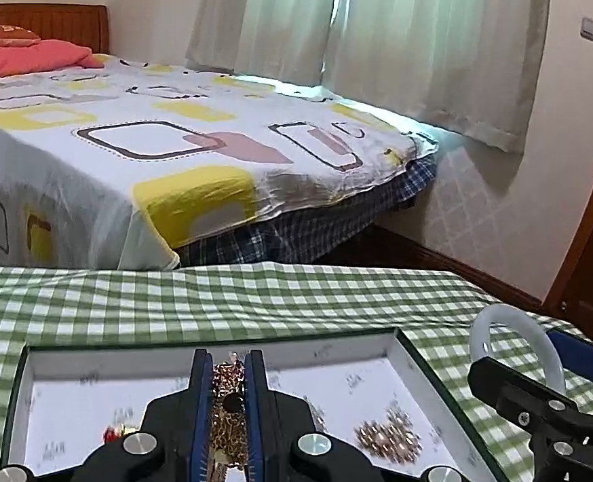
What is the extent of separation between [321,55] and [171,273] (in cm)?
156.8

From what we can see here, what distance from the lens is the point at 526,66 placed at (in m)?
1.299

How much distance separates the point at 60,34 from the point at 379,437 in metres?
2.702

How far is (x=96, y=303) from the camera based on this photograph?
0.377 meters

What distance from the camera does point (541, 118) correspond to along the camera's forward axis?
1.393 m

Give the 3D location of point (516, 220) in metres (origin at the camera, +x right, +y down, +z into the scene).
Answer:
(0.916, -0.090, 1.559)

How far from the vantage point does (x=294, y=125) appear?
112.6 centimetres

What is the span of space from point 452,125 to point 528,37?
0.486m

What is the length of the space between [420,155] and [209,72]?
1.193m

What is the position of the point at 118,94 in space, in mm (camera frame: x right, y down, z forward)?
(-501, -433, 1082)

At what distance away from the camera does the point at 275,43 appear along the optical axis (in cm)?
176.2

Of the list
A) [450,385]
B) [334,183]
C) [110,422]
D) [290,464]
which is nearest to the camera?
[290,464]

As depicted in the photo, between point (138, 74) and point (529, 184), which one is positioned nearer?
point (529, 184)

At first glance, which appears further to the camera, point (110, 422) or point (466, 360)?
point (466, 360)

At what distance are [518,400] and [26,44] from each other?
7.342 ft

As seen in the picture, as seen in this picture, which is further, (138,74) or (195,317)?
(138,74)

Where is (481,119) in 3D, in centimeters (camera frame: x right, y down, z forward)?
(72.7, -46.5, 146.2)

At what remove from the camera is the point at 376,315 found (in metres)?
0.498

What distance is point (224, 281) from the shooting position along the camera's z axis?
48.4 centimetres

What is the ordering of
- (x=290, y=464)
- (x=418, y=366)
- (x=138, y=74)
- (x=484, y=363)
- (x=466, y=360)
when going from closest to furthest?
1. (x=290, y=464)
2. (x=484, y=363)
3. (x=418, y=366)
4. (x=466, y=360)
5. (x=138, y=74)

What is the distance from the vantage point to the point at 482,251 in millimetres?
1673

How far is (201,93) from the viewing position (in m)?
1.338

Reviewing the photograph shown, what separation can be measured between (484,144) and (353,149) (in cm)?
71.6
